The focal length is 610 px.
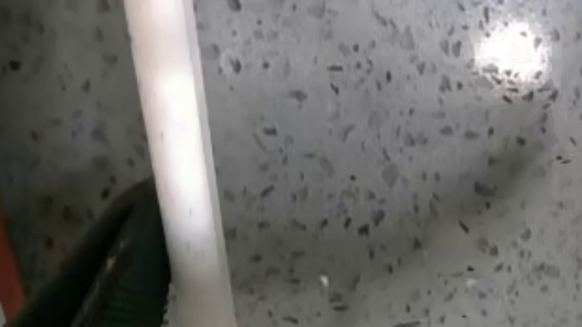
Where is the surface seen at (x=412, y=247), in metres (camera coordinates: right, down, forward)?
(0.033, 0.022, 0.159)

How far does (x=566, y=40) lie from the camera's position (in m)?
0.14

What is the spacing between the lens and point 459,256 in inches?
6.28

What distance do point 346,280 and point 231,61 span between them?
6.4cm

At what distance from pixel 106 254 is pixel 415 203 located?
0.09 m

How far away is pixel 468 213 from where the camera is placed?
155 mm

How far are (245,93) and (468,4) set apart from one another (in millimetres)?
56

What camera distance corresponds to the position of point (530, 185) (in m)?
0.15

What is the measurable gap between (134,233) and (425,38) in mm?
81

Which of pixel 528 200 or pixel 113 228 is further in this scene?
pixel 528 200

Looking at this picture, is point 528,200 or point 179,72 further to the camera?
point 528,200

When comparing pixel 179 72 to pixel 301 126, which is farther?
pixel 301 126

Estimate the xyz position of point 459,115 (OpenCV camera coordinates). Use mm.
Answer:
(42, -12, 147)

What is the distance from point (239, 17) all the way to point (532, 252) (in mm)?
98

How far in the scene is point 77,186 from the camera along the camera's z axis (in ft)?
0.51

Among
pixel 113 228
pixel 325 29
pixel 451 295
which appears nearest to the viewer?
pixel 113 228

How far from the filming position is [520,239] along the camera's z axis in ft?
0.52

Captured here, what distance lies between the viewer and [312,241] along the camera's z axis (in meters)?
0.16

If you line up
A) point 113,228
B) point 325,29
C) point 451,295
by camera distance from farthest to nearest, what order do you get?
point 451,295, point 325,29, point 113,228

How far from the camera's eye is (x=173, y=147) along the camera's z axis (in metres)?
0.11

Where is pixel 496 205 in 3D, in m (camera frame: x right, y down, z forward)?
(0.054, 0.011, 0.155)

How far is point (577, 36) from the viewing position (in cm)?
14.1
